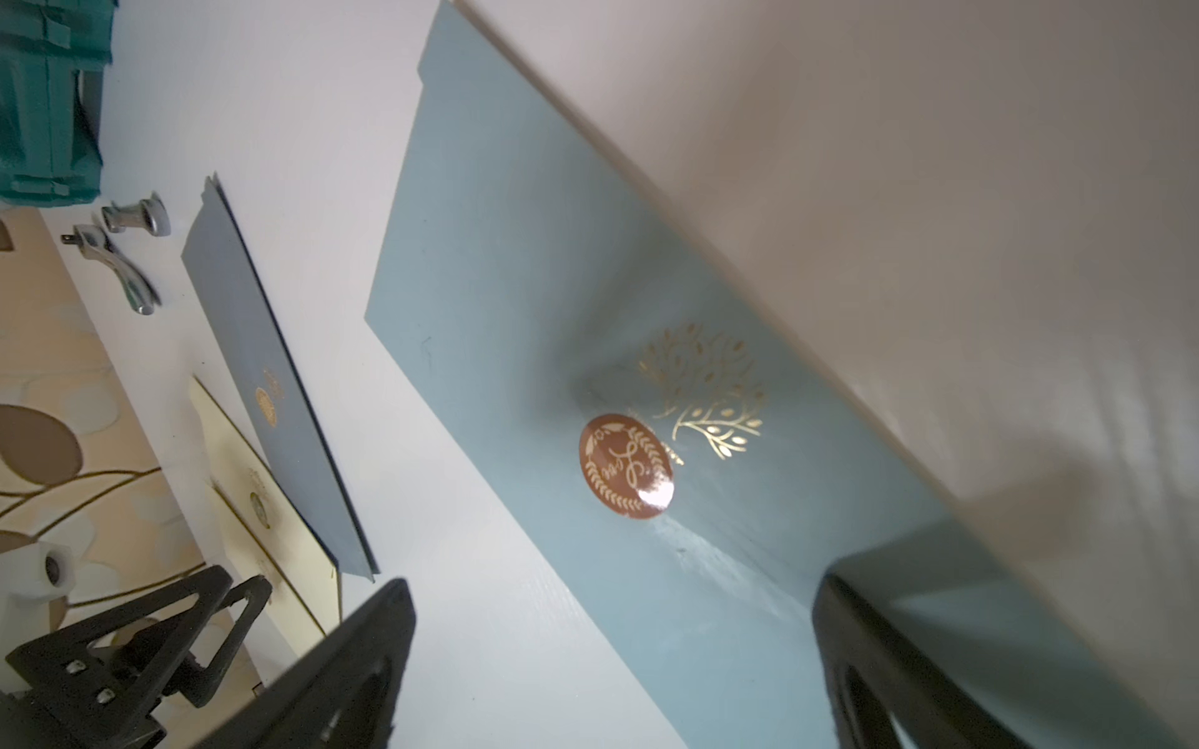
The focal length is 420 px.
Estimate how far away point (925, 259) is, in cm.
7.4
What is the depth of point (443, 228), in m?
0.133
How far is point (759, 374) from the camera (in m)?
0.094
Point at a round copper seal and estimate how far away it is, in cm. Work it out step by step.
Position in the image: (622, 454)
Edge pixels: (601, 416), (652, 517)
Size in pixels = sqrt((652 - 601)^2 + (517 - 416)^2) = 113 px
True size ≈ 3.1 cm
Depth = focal length * true size / size in pixels = 420 * 3.1 / 113 = 11.5 cm
